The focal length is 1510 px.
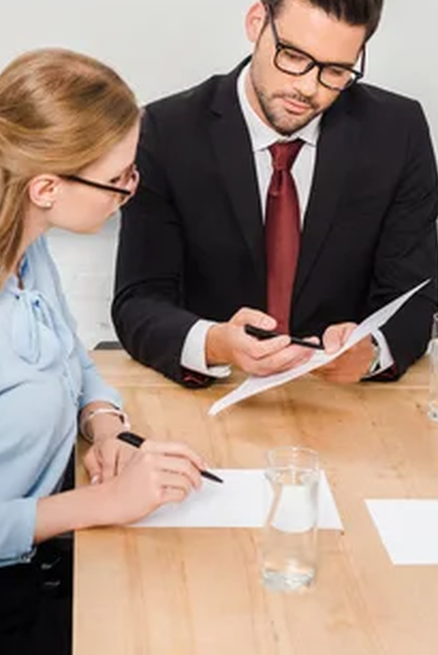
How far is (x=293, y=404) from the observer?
2.20 meters

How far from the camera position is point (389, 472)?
192cm

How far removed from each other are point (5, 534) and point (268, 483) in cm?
34

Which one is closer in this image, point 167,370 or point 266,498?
point 266,498

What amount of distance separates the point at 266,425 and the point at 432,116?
1301mm

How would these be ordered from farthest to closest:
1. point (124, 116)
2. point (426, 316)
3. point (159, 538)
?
1. point (426, 316)
2. point (124, 116)
3. point (159, 538)

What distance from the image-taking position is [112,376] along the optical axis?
2.33 metres

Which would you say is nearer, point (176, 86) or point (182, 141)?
point (182, 141)

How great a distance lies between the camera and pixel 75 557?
1.64 m

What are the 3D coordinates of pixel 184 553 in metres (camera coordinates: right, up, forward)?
(-0.04, -0.25, 1.65)

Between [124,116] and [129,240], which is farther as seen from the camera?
[129,240]

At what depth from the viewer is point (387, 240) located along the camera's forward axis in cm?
266

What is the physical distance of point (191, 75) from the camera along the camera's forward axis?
3.14 m

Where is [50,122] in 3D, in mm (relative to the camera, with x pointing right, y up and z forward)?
(-216, 263, 1929)

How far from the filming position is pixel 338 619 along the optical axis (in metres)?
1.50

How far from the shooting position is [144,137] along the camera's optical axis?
2.63m

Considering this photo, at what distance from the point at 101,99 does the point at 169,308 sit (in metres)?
0.53

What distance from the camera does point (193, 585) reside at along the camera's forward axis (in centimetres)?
157

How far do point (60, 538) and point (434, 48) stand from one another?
156cm

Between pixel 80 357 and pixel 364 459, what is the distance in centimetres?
46

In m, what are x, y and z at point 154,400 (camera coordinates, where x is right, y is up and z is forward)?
(-0.09, -0.11, 2.21)

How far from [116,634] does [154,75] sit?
1873 mm

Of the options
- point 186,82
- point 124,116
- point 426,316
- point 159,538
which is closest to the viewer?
point 159,538
